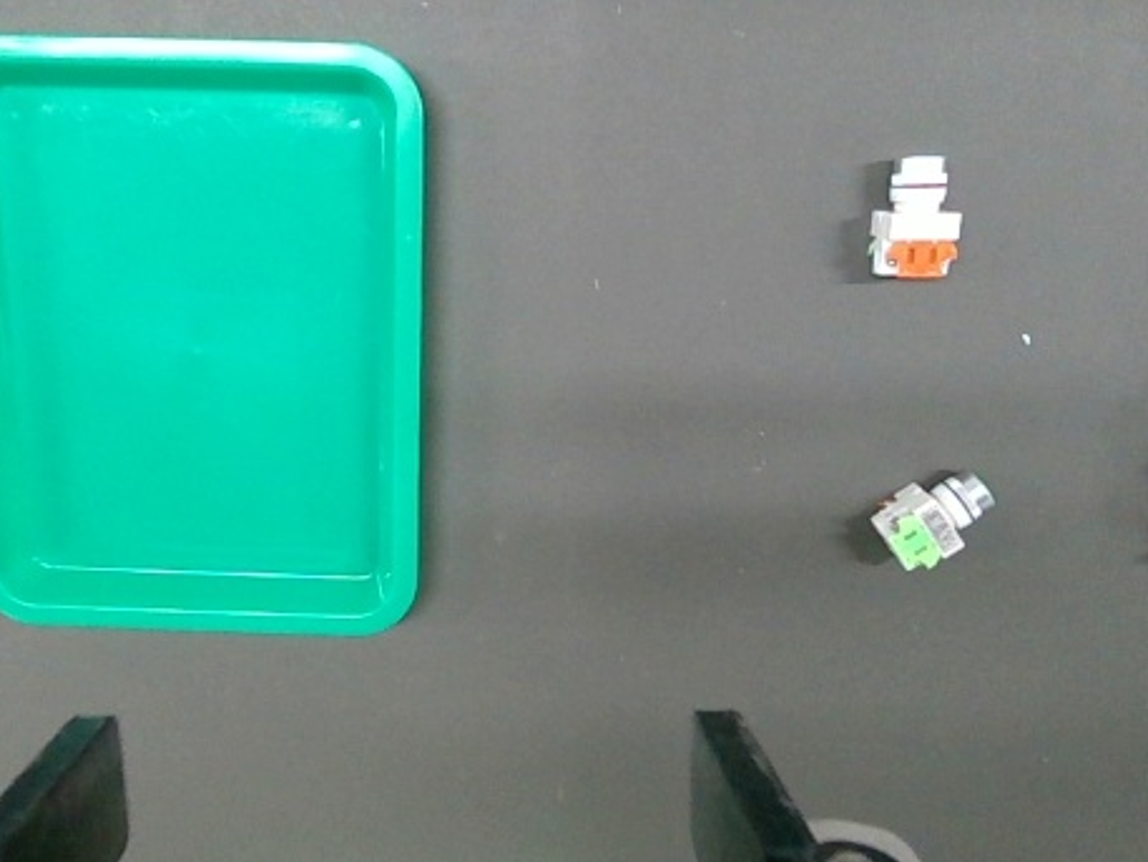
Which way should the camera pan to push the orange-topped white switch out of the frame as quickly as possible: left or right?
[A] left [B] right
[A]
Lit by the same flash from equal distance, which of the orange-topped white switch or the green tray at 177,222 would block more of the light?
[A] the orange-topped white switch [B] the green tray
[B]
If you read the photo like a line of Hebrew text, does the orange-topped white switch come after or before the middle?
[A] before [B] after
[A]
When sorting by increasing size, is it an error if the orange-topped white switch comes earlier than the green tray at 177,222?
[A] yes [B] no
[B]
